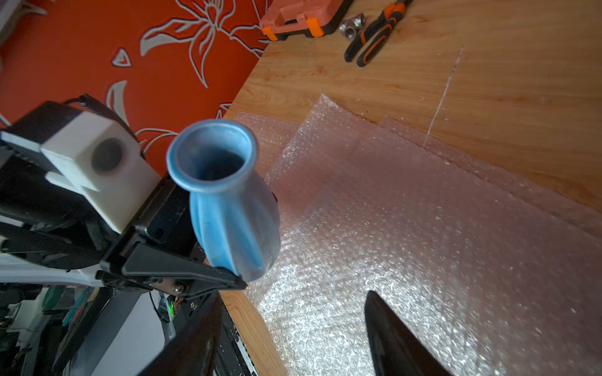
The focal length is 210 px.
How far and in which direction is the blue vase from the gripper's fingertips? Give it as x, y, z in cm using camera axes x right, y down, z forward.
(-4.2, -6.6, 1.5)
